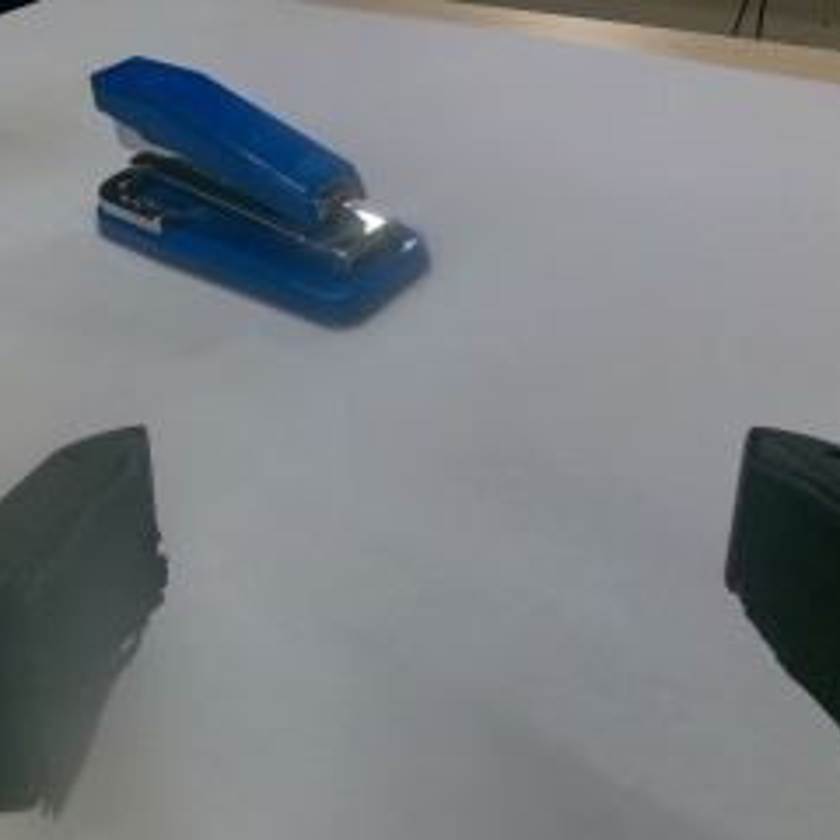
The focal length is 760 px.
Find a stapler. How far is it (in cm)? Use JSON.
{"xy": [232, 201], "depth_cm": 25.6}
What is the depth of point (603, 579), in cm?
16.4
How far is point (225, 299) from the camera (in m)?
0.256
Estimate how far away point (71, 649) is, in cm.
7.4
